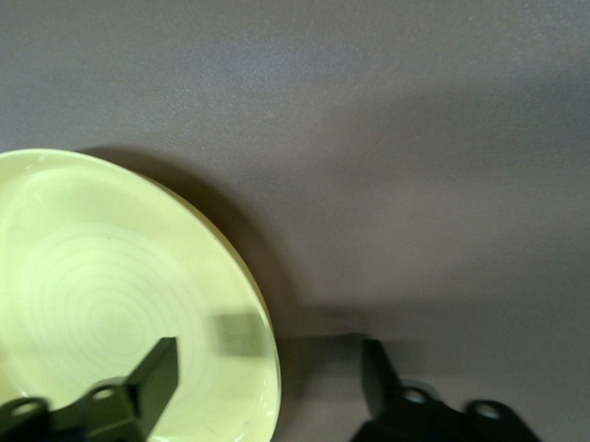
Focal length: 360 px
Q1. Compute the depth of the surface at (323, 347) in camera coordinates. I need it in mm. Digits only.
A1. 156

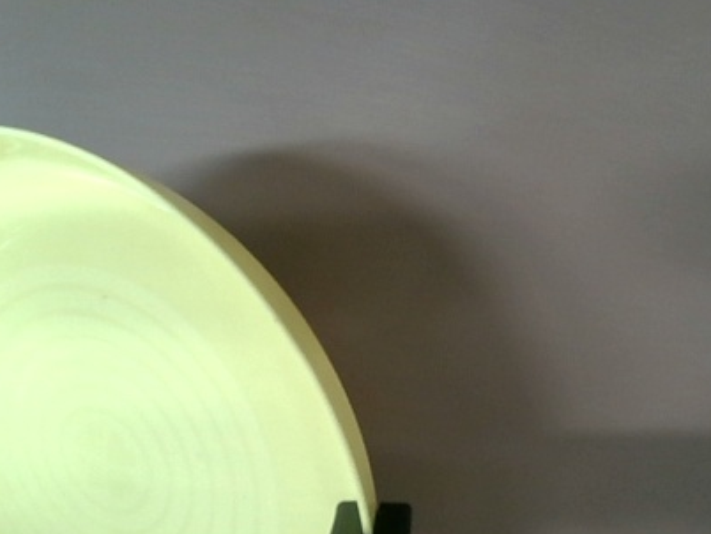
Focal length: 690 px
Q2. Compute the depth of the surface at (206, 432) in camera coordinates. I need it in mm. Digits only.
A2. 191

